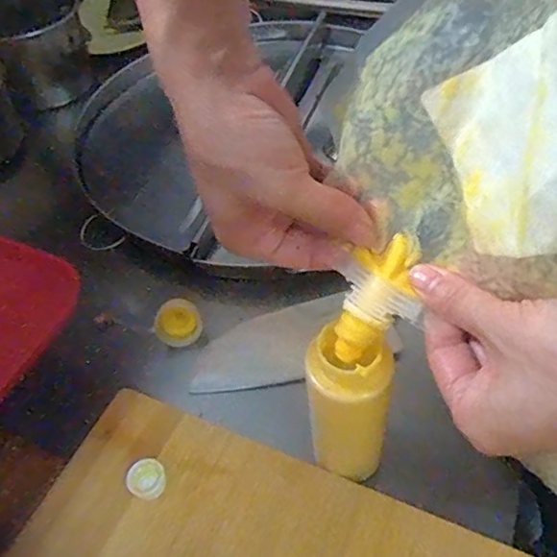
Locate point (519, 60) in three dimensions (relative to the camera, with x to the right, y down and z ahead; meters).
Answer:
(0.082, -0.074, 0.187)

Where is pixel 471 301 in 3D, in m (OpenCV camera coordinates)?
(0.083, 0.010, 0.238)

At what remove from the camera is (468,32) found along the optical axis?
209 mm

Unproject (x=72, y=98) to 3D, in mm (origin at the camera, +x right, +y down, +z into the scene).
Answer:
(-279, -244, 743)

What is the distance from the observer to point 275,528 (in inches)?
14.03

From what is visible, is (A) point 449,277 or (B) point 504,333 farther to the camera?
(A) point 449,277

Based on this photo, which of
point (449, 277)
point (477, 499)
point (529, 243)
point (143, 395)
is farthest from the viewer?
point (143, 395)

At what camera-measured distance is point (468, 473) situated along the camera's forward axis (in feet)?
1.224

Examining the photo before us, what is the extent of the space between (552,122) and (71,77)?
27.50 inches

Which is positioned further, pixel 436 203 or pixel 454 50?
pixel 436 203

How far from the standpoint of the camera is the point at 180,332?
0.467m

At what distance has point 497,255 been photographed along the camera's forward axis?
9.02 inches

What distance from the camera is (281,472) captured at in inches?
14.83

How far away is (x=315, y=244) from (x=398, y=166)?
2.30 inches

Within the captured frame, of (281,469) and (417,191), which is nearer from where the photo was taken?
(417,191)

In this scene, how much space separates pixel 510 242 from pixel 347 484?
0.217 meters

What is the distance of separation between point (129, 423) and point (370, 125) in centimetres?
28.6

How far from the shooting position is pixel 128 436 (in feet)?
1.327

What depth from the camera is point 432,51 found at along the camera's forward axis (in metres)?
0.220

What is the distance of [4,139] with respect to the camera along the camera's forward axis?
0.676 m

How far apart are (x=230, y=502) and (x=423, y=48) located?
29.9 cm

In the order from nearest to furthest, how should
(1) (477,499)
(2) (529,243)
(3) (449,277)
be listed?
(2) (529,243), (3) (449,277), (1) (477,499)

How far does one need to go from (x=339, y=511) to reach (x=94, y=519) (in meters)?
0.163
